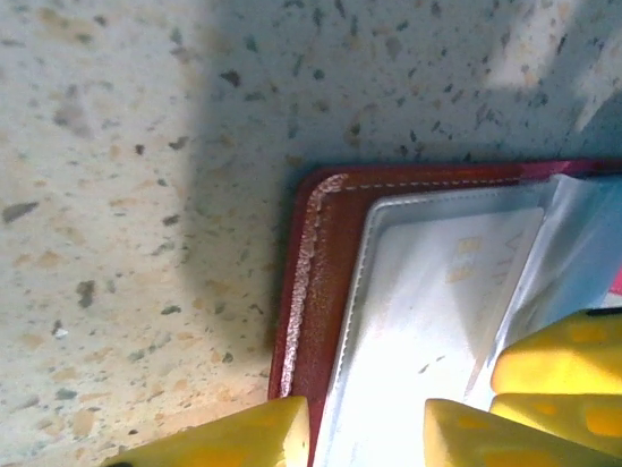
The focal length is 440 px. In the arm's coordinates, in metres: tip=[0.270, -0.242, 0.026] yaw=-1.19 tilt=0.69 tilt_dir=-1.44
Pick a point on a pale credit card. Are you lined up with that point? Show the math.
Pale credit card: pixel (439, 295)
Going straight down, the gripper lands at: (341, 395)
Gap right in the image: about 0.029 m
Gap up in the image: about 0.013 m
Image right, in the arm's axes = (cos(yaw), sin(yaw)) = (cos(-1.19), sin(-1.19)) = (0.372, -0.928)
Image up, in the arm's axes = (-sin(yaw), cos(yaw)) = (0.928, 0.372)
Move = gap right * image right + gap up * image up = 0.029 * (0.372, -0.928) + 0.013 * (0.928, 0.372) = (0.023, -0.022) m
New position = tip + move = (0.270, -0.242) + (0.023, -0.022) = (0.293, -0.264) m
Length of the move = sqrt(0.023^2 + (-0.022)^2) = 0.032 m
Lined up (within 0.02 m)? 0.032 >= 0.02, so no
